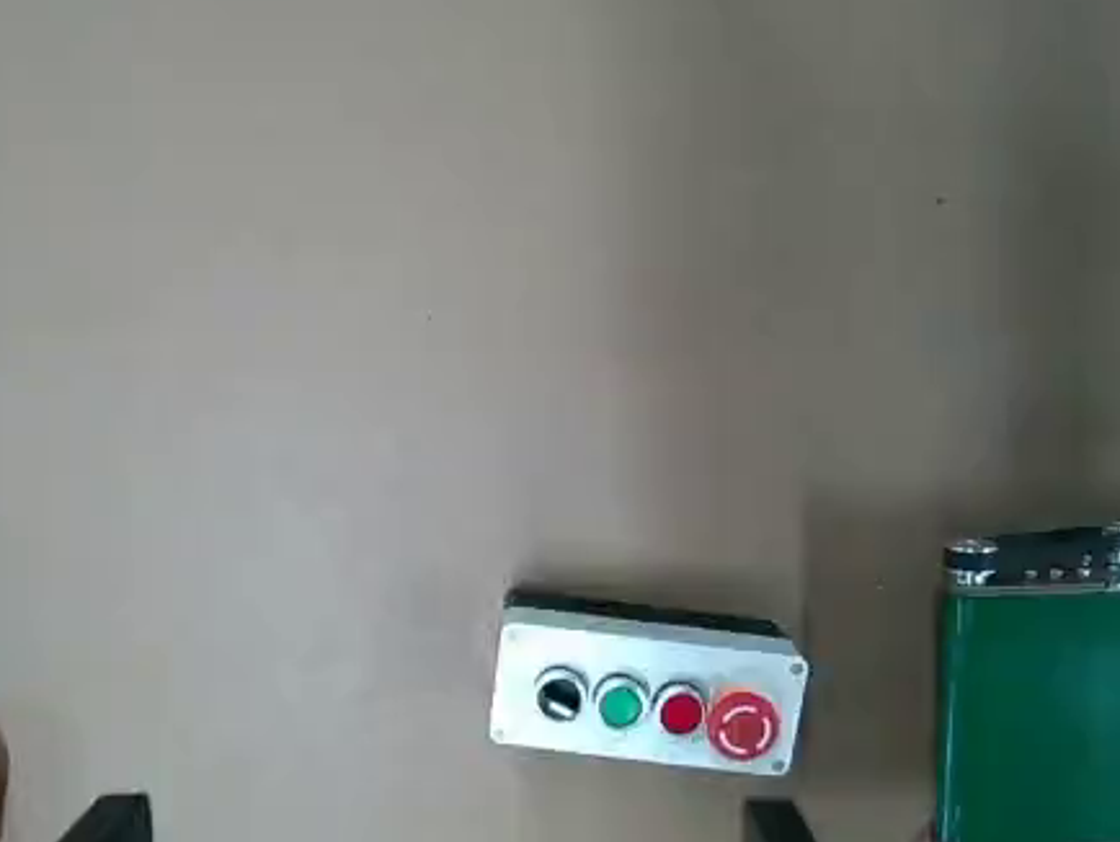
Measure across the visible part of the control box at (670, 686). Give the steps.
True size ≈ 16.9 cm
Edges: (499, 666), (801, 703)
Apparent size = sqrt((801 - 499)^2 + (703 - 666)^2) = 304 px
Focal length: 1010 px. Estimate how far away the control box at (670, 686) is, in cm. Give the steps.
Depth = focal length * true size / apparent size = 1010 * 16.9 / 304 = 56.1 cm
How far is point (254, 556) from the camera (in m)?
0.612
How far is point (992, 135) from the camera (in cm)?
56.5
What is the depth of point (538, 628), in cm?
55.3
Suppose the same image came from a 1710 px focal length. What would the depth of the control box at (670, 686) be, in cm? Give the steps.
Depth = focal length * true size / apparent size = 1710 * 16.9 / 304 = 95.1 cm
